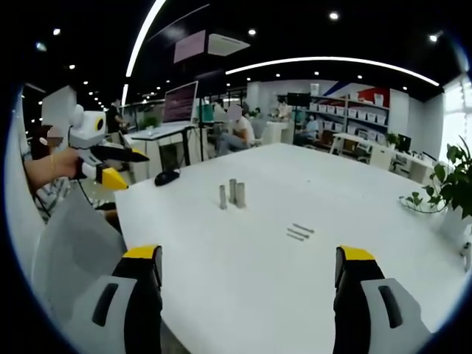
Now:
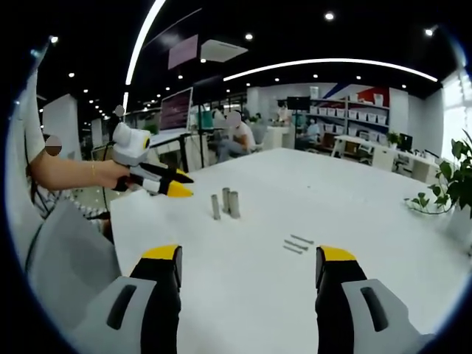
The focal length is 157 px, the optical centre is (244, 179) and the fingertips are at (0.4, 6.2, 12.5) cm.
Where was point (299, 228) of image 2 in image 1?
[299, 217]
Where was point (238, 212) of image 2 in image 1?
[244, 202]
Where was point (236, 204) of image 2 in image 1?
[242, 195]
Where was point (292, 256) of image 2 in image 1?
[294, 243]
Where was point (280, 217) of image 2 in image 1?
[283, 207]
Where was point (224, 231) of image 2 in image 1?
[230, 220]
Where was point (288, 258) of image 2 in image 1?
[291, 245]
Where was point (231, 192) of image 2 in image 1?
[237, 183]
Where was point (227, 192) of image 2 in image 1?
[234, 183]
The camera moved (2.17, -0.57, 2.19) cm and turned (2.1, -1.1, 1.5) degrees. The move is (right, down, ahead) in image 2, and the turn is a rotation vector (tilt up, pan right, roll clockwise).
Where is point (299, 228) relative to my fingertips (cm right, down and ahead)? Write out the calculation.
Match in image 1: (299, 217)
Lens distortion: small
With the camera's turn undone = (299, 217) rotated by (-2.1, 1.1, -1.5) degrees = (304, 222)
Parallax in y = 222 - 228 = -6 px, too small to triangulate
Depth ~ 32.7 cm
Right of the camera ~ 12.4 cm
Down from the camera ~ 11.1 cm
From the fingertips = (right, down, depth) - fingertips = (12.4, 11.1, 32.7) - (0.4, 6.2, 12.5) = (12.0, 4.9, 20.2) cm
Would closing now pinch that exact spot? no
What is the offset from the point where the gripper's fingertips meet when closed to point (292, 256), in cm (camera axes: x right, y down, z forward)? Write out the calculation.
Match in image 1: (294, 243)
Lens distortion: too large to triangulate
Depth ~ 25.2 cm
Right of the camera ~ 8.8 cm
Down from the camera ~ 14.1 cm
From the fingertips = (right, down, depth) - fingertips = (8.8, 14.1, 25.2) - (0.4, 6.2, 12.5) = (8.4, 7.9, 12.7) cm
Would closing now pinch that exact spot? no
